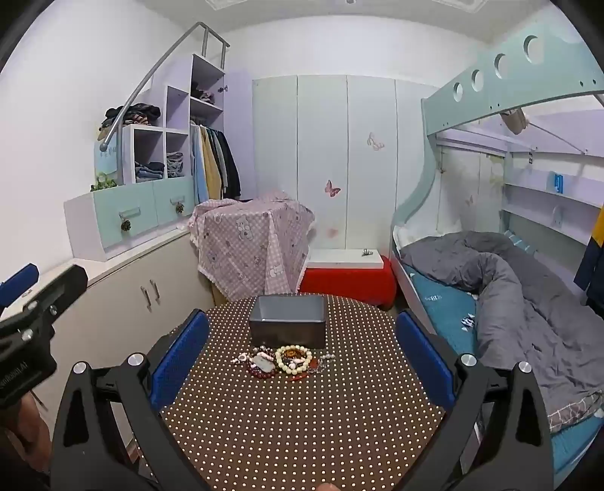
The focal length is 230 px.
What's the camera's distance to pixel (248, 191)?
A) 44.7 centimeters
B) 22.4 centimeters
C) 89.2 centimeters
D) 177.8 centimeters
D
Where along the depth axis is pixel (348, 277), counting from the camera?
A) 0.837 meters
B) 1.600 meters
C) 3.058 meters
B
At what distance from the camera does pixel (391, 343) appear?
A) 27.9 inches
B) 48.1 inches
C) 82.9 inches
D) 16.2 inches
D
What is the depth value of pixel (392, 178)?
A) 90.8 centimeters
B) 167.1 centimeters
B
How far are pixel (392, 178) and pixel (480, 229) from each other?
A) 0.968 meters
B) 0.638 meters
A
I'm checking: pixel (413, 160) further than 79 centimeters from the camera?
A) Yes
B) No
A
